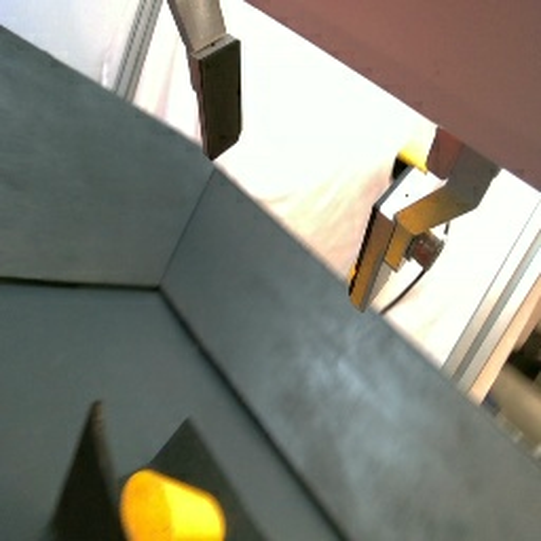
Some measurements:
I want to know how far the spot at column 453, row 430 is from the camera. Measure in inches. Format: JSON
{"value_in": 15.0}

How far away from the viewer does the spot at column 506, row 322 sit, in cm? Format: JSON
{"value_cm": 42.6}

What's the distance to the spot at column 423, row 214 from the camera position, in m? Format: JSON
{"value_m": 0.098}

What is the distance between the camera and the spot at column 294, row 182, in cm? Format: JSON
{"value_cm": 62.5}

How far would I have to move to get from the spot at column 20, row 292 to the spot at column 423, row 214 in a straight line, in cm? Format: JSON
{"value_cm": 38.3}

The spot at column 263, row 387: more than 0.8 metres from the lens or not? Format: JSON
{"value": false}

